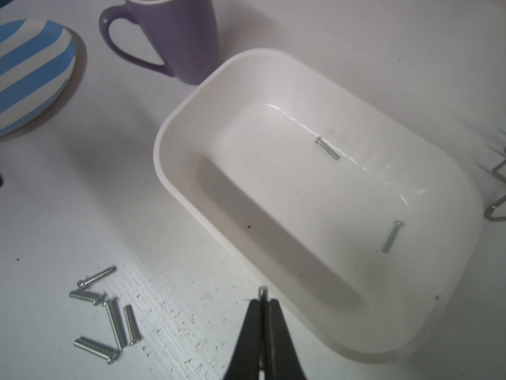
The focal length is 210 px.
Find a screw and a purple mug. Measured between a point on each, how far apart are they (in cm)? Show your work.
Screw: at (91, 346), depth ~ 19.5 cm
Purple mug: at (177, 24), depth ~ 20.1 cm
Difference in the image plane ~ 29.0 cm
Depth difference = 20.1 - 19.5 = 0.6 cm
Straight-line distance = sqrt(difference in the image plane**2 + depth difference**2) = sqrt(29.0**2 + 0.6**2) = 29.0 cm
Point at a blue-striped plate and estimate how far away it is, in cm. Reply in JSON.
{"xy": [15, 65], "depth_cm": 30.4}
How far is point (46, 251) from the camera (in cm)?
22.5
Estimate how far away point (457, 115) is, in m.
0.25
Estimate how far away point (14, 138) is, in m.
0.27
